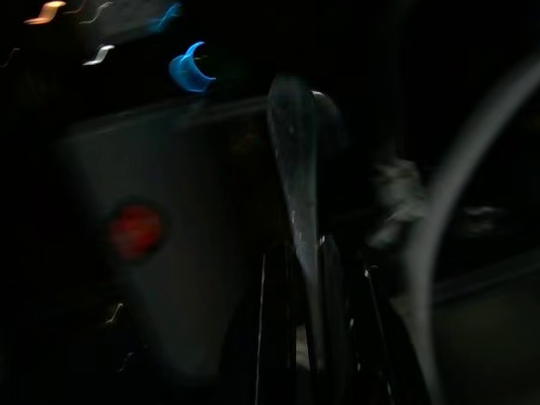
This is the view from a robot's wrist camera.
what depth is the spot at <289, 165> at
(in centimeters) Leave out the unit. 10.3
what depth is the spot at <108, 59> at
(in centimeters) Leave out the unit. 39.1
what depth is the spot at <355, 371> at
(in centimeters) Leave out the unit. 6.7
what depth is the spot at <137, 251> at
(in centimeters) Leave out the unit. 28.0
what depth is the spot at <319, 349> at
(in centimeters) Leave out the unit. 7.6
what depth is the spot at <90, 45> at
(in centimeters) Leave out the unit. 38.6
